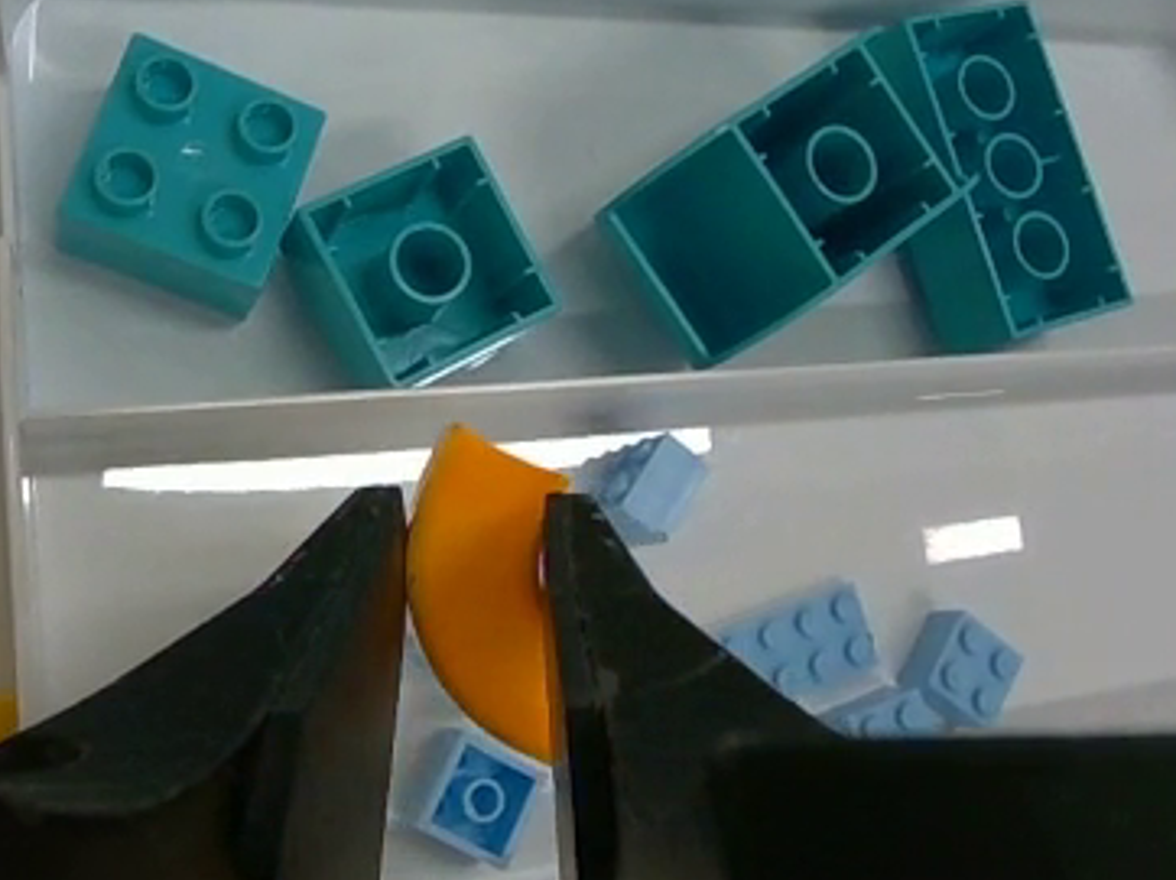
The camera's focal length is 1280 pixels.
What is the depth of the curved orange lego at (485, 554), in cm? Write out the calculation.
Real size ≈ 3.3 cm
Edge pixels: (479, 726), (489, 444)
Size in the image = √((489 - 479)² + (726 - 444)²) = 282 px
Distance from the camera = focal length · real size / size in the image = 1280 · 3.3 / 282 = 15.0 cm
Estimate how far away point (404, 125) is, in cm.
22.4
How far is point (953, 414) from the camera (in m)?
0.251
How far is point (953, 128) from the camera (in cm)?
24.4
